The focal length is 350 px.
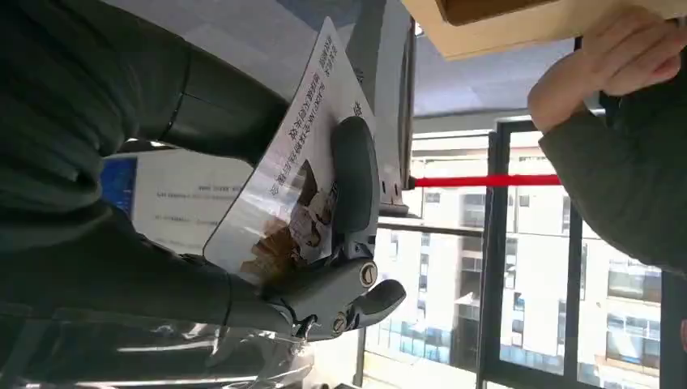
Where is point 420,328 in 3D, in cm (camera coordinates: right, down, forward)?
(81.2, 139.4, 370.3)

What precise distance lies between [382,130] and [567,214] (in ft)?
8.332

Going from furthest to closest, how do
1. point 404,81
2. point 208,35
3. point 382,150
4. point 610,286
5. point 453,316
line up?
point 453,316
point 610,286
point 208,35
point 404,81
point 382,150

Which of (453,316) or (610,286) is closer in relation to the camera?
(610,286)

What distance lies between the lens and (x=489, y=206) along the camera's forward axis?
3.228 m

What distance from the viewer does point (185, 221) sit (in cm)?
409.9

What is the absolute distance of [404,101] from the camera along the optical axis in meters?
1.678

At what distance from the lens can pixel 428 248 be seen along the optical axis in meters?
3.736

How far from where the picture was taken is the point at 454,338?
11.527ft

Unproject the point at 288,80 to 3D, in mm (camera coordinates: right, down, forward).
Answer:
(-429, -903, 2714)

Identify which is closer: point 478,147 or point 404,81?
point 404,81

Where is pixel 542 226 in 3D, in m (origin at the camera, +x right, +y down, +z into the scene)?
(1.797, 0.267, 3.159)

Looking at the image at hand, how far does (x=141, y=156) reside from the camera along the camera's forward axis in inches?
188.59

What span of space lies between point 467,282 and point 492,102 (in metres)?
1.744

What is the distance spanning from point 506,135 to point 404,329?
225.5 cm

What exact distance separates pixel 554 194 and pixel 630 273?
0.841 m

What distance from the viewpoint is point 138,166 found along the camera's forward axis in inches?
189.21

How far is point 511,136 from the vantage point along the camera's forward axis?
3282mm

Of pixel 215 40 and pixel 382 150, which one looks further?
pixel 215 40

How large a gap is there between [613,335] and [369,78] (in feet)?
9.819

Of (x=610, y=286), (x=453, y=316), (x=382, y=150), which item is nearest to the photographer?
(x=382, y=150)

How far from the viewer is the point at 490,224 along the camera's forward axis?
3.195m

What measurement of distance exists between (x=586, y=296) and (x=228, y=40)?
3.385m
